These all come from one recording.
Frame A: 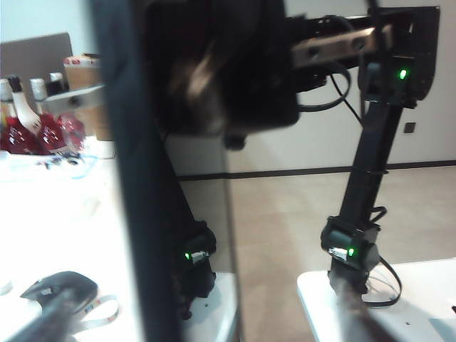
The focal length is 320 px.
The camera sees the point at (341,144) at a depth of 8.4 feet.
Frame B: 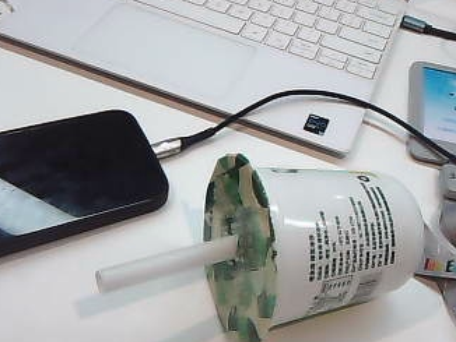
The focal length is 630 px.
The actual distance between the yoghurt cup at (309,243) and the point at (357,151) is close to 0.5 feet.
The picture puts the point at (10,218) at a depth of 1.2 feet.
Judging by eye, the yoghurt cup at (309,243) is 0.9 feet from the camera.
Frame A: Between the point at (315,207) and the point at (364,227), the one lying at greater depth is the point at (315,207).
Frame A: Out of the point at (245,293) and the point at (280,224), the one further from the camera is the point at (280,224).
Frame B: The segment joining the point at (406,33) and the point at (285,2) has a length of 0.3 feet.
